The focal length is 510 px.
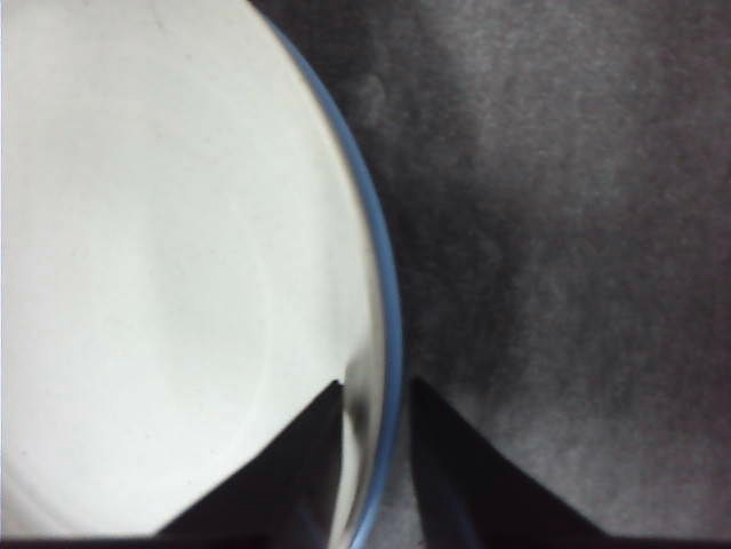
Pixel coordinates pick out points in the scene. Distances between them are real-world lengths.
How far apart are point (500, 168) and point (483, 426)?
62mm

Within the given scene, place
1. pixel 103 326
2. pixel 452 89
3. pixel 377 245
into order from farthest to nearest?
pixel 103 326, pixel 452 89, pixel 377 245

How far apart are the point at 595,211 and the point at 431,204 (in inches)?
1.46

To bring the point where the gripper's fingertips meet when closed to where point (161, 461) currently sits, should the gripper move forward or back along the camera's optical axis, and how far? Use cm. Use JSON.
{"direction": "forward", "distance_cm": 2.5}

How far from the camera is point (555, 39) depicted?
0.372ft

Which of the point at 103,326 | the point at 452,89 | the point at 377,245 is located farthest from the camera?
the point at 103,326

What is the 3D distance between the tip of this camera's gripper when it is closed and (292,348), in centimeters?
2.4

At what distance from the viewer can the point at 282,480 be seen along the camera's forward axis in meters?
0.079

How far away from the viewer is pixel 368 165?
0.132 meters

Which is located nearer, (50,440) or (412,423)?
(412,423)

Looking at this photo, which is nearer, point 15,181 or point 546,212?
point 546,212

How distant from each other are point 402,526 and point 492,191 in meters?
0.089

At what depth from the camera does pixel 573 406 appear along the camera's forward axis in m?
0.117

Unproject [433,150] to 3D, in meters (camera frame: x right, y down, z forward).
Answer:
(0.014, -0.030, 0.125)

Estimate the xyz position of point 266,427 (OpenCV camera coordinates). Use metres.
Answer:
(-0.028, 0.040, 0.133)

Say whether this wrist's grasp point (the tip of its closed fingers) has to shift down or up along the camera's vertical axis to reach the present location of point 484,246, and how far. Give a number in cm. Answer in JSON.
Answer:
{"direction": "up", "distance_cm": 3.6}

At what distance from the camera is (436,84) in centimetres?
12.4

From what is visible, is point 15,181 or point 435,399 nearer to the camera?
point 435,399

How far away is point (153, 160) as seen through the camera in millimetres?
137

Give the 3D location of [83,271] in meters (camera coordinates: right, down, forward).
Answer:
(-0.085, 0.000, 0.151)

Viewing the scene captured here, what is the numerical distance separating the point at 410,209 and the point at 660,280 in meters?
0.057

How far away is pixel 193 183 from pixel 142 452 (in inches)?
3.16

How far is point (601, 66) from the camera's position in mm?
110

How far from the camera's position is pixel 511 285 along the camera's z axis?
12.0 cm

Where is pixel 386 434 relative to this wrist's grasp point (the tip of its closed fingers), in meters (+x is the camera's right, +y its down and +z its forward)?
(0.002, 0.004, -0.017)

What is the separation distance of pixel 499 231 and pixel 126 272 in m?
0.102

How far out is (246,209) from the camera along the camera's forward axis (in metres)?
0.128
